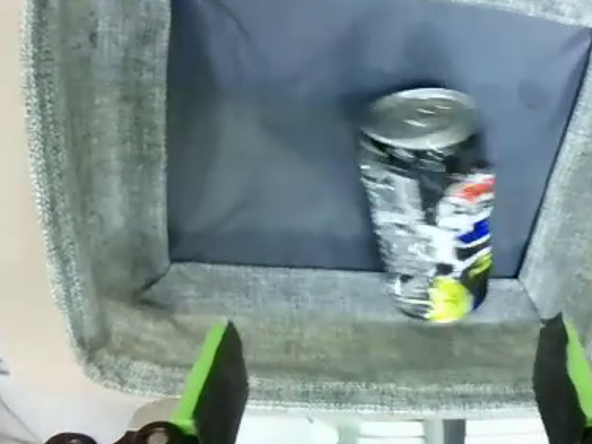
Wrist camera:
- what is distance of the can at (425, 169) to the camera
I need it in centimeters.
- Approximately 25.3 centimeters.
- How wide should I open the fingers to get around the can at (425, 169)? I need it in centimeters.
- Approximately 6.1 centimeters.
